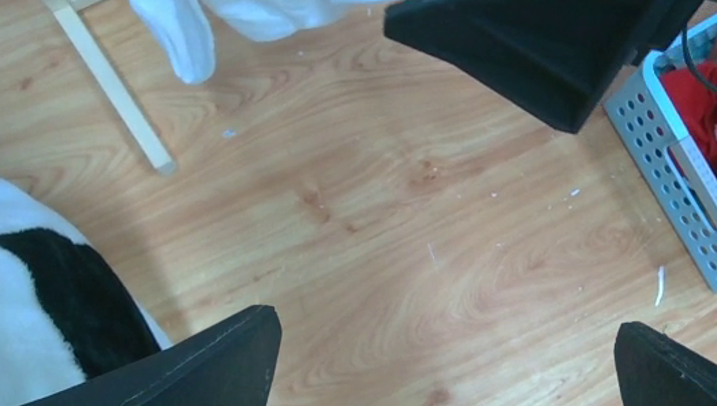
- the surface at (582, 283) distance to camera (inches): 17.9
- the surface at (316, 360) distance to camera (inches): 16.7
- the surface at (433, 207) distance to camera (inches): 17.9
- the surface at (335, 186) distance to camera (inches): 17.8
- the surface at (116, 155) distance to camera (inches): 17.4
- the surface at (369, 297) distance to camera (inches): 17.2
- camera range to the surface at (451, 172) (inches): 18.2
